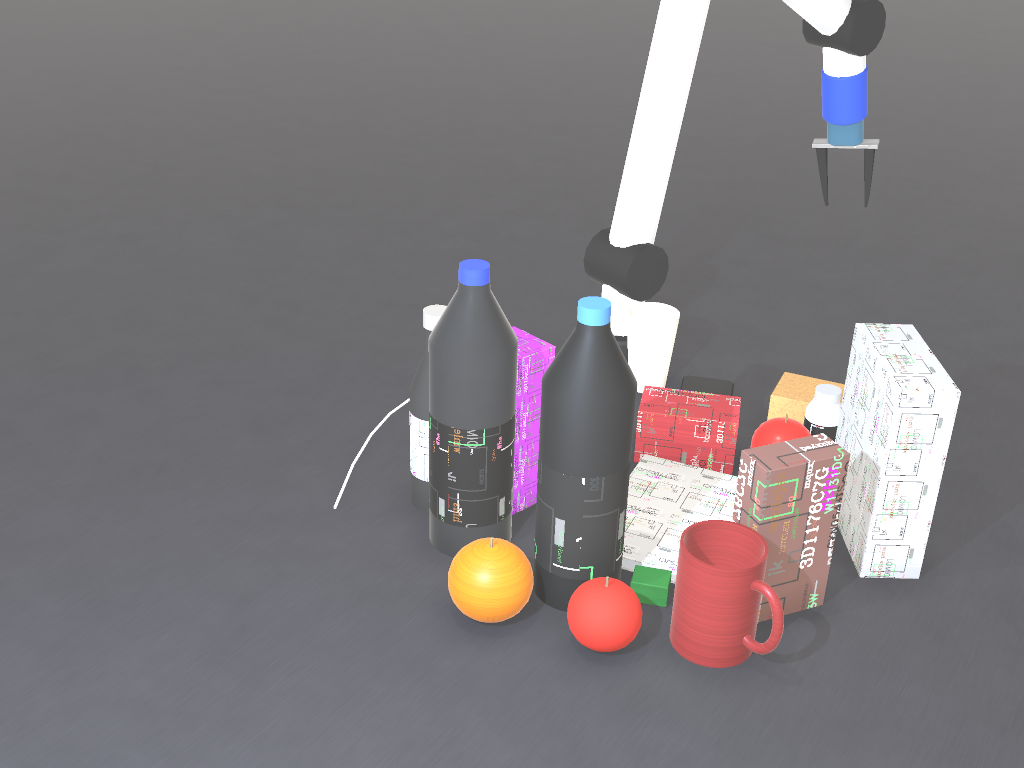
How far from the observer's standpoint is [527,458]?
1.295 metres

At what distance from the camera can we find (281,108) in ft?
9.332

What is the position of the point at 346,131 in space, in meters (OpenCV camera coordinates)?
(-0.373, -0.569, 2.681)

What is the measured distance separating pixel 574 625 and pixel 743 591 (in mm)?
157

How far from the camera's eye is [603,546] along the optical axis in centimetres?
113.3

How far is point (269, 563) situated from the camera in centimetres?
122.1

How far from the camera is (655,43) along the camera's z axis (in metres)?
1.529

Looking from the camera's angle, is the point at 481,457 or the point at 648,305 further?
the point at 648,305

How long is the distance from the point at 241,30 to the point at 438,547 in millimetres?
2829

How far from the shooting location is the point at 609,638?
3.545 ft

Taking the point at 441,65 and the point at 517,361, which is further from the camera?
the point at 441,65

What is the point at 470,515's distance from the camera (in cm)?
121.2

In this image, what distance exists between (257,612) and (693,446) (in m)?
0.541

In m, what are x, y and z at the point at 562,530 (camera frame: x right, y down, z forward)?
(0.048, 0.139, 1.125)

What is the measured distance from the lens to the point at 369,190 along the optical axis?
2311 millimetres

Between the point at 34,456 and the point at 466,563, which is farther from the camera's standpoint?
the point at 34,456

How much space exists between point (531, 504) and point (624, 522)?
0.656 feet
